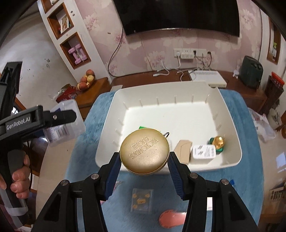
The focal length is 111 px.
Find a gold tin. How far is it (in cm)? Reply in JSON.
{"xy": [144, 153], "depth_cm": 10.4}
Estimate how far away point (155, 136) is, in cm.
11.0
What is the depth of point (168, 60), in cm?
94.0
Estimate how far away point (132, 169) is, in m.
0.102
